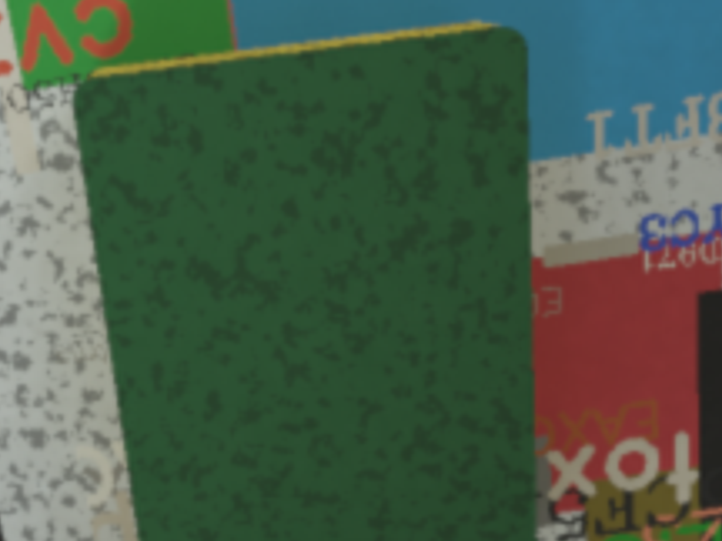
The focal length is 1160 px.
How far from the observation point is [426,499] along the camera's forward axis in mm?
194

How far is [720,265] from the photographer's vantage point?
0.217 m

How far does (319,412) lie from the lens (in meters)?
0.188

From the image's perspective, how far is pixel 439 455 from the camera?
7.58 inches

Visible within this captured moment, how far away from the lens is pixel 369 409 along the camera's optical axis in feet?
0.620

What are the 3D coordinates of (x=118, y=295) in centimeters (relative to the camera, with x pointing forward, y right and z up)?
(18.0, -3.8, -0.4)

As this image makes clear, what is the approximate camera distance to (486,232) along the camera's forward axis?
0.605 ft

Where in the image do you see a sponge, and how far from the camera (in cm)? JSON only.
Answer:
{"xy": [322, 342], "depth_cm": 18.5}

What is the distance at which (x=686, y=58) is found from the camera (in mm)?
207

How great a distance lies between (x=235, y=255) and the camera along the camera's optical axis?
180mm
